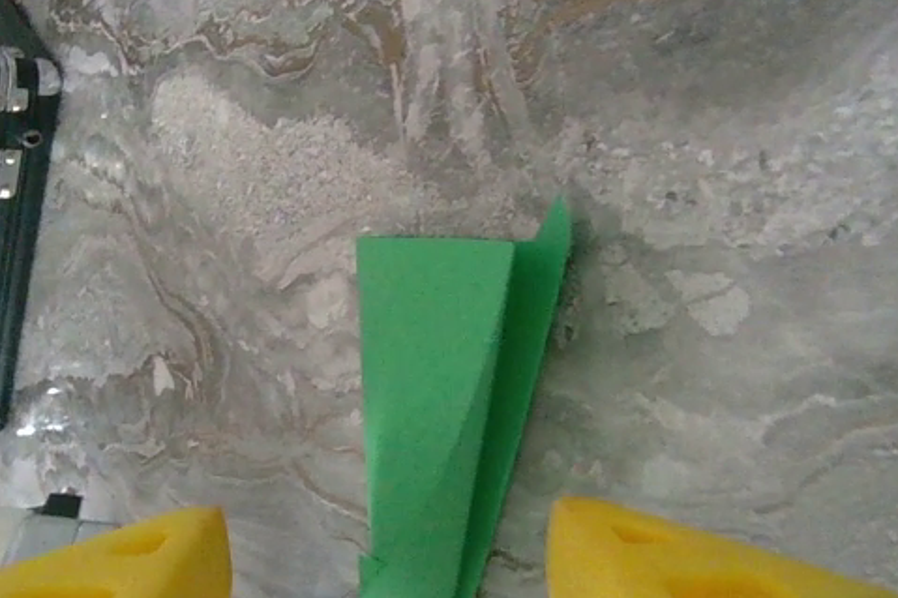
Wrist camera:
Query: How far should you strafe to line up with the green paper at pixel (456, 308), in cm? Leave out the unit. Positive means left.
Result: -1.8
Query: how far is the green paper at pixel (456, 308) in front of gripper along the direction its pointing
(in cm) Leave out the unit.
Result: 8.7
